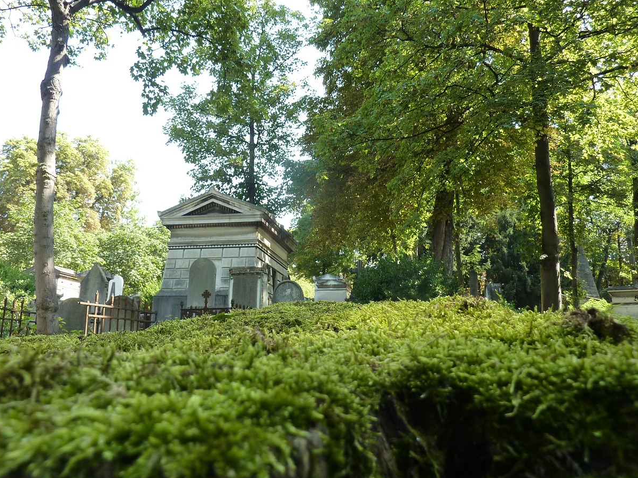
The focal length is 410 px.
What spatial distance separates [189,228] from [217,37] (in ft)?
26.3

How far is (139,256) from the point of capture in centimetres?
3156

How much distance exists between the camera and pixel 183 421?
1.04 meters

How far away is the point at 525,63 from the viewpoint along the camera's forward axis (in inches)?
325

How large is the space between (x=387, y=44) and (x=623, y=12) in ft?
16.4

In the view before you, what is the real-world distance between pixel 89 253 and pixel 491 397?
105 feet

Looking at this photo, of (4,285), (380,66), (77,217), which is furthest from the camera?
(77,217)

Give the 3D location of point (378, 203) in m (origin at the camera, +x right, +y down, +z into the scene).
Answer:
(2.26, -1.35, 15.54)

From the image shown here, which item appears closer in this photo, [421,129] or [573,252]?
[421,129]

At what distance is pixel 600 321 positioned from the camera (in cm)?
207

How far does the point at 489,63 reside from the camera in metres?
10.5

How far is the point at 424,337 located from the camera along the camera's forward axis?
222 cm

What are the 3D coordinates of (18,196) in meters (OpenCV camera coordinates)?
(-25.36, -3.63, 33.96)

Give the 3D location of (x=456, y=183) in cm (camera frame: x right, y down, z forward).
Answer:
(384, -156, 1155)

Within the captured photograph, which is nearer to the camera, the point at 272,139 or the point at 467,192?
the point at 467,192

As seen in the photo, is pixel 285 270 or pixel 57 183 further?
pixel 285 270

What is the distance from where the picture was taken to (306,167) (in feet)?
56.1

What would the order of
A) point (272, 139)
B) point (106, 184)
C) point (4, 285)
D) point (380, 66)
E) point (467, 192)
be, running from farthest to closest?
point (106, 184)
point (272, 139)
point (4, 285)
point (467, 192)
point (380, 66)

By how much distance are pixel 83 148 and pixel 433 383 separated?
44244mm

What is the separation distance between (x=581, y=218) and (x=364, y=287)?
10.2m

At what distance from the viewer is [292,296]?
1273cm

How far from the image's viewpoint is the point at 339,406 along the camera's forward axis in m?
1.40

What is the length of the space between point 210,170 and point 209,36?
13.4m
